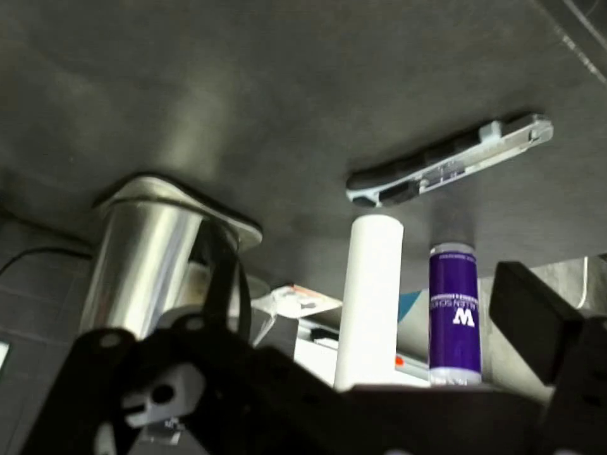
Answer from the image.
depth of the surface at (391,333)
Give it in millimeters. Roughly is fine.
About 438 millimetres from the camera.

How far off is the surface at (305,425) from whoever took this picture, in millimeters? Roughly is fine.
It's about 77 millimetres away.

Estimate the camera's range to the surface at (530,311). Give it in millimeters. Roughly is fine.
140 millimetres from the camera.

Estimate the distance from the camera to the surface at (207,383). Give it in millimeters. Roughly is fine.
The camera is 100 millimetres from the surface at (207,383).

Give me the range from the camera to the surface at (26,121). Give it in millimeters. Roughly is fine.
383 millimetres, roughly.

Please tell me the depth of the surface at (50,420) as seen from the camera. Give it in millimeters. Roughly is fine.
The surface at (50,420) sits about 80 millimetres away.

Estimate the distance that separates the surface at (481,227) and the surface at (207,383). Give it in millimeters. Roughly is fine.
Best guess: 409 millimetres.

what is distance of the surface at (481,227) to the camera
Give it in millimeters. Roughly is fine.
Its depth is about 459 millimetres.

